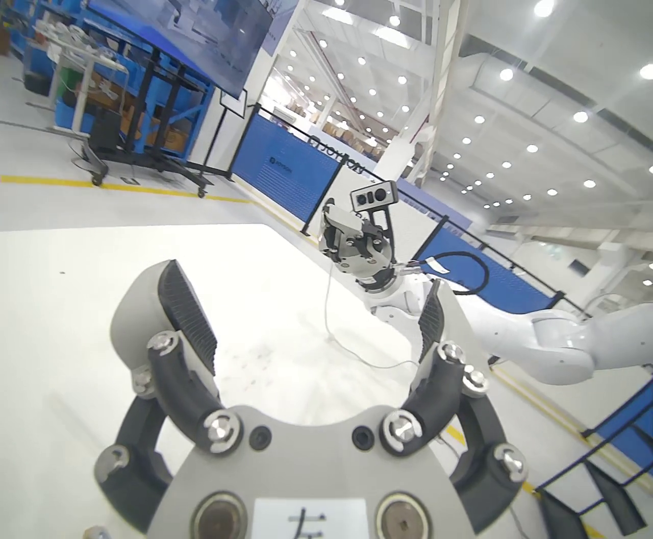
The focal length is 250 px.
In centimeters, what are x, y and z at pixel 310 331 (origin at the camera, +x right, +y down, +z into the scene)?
(-1.2, 11.9, 47.6)

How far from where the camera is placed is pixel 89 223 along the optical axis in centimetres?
134.3

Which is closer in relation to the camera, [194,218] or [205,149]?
[194,218]

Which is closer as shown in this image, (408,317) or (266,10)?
(408,317)

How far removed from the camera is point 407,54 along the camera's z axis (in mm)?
3820

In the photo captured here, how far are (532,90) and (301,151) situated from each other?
3.38m

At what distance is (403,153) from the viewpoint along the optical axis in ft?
16.35

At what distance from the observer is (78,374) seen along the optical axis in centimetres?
20.7

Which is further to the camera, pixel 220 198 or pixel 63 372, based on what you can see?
pixel 220 198

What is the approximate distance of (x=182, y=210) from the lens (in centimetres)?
207.9

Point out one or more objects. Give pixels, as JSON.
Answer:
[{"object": "thin pale cable", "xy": [325, 316]}]

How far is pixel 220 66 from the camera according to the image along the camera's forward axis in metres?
2.06

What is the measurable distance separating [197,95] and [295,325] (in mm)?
3162

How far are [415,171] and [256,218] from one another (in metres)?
4.70

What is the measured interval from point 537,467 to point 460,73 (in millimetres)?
5201

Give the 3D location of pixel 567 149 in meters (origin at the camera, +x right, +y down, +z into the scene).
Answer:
(3.914, -1.880, 3.468)

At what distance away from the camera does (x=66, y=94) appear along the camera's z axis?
2150 millimetres

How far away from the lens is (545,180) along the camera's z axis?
14.587 feet
